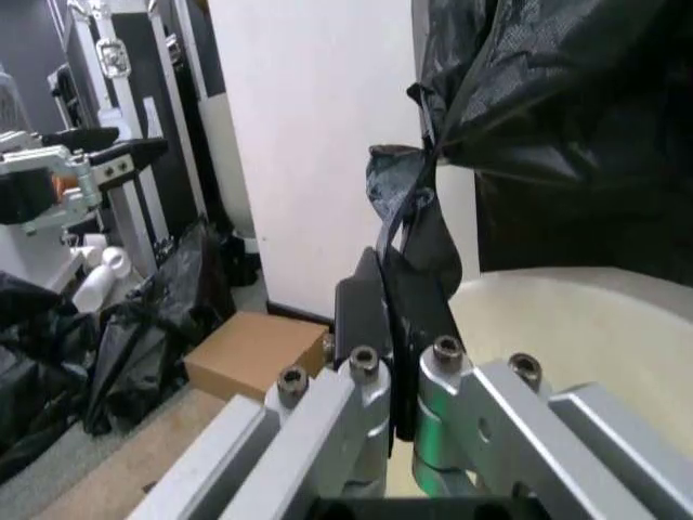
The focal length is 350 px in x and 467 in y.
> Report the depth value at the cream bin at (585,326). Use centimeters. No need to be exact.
31 cm
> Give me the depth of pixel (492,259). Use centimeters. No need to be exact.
48 cm
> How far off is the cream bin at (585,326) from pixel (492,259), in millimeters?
181 mm
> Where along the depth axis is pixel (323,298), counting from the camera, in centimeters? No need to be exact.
84 cm
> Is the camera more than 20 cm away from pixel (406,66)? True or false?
true
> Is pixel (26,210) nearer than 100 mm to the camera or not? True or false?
false
